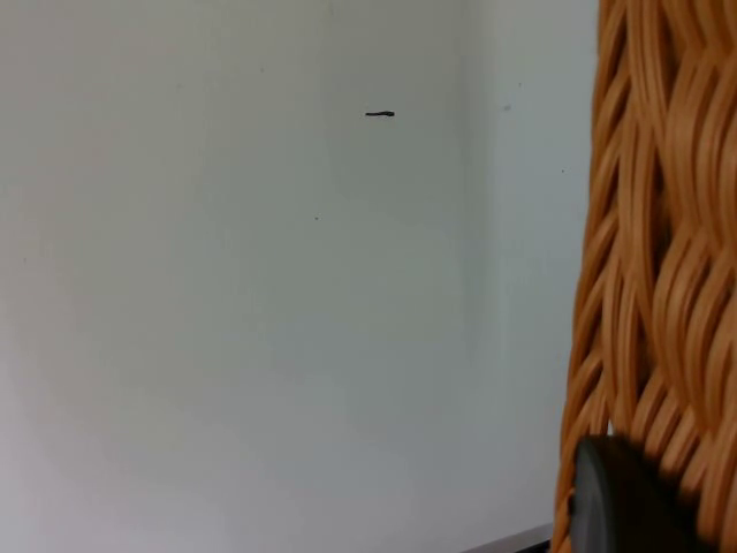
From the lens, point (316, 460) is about 356 millimeters away.
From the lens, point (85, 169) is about 295 millimeters away.
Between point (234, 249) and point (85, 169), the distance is 70 millimeters.
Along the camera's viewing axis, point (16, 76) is 280 millimeters out.
